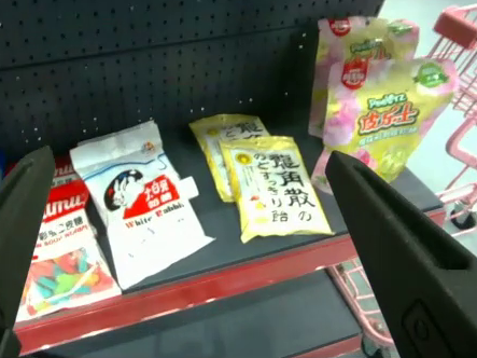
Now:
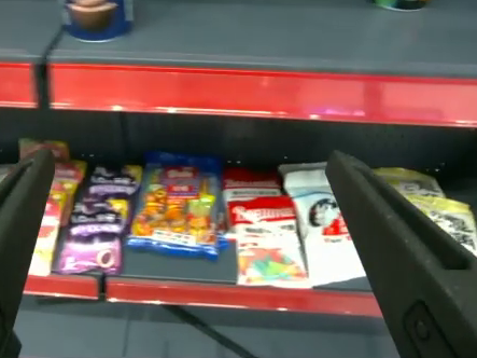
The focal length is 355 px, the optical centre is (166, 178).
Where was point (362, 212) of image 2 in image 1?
on the gripper
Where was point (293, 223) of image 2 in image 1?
[82, 214]
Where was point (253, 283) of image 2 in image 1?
[39, 312]
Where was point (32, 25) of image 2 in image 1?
out of view
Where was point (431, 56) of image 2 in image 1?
out of view
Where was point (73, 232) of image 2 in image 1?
out of view
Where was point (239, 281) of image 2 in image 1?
[19, 317]
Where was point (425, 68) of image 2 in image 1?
out of view
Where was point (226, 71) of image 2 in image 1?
out of view
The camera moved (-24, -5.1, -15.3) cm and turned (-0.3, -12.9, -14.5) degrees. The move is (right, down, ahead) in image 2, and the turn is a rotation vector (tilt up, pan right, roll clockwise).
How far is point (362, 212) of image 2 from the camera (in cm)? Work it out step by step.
In image 1: it moves with the camera, so can't triangulate
Depth by eye ~ 10.9 cm
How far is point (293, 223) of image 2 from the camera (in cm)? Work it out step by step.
In image 1: (82, 214)
Lens distortion: small
Without the rotation = (82, 214) rotated by (0.3, 12.9, 14.5) degrees = (157, 199)
Shift in x = 157 - 293 = -136 px
Pixels from centre = 157 - 166 = -9 px
Depth = (focal length * move right - pixels from centre * move ahead) / shift = (355 * (-24) - (-9) * (-15.3)) / (-136) = (-8520 - 137.7) / (-136) = -8657.7 / (-136) = 63.7 cm
